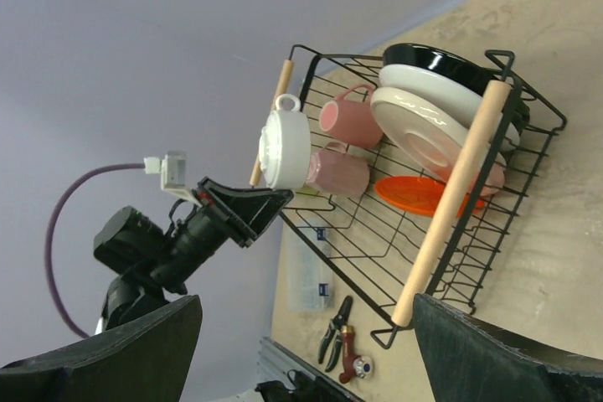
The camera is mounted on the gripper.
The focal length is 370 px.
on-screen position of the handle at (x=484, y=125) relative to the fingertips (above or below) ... Above.
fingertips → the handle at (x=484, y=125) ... 25.9 cm.
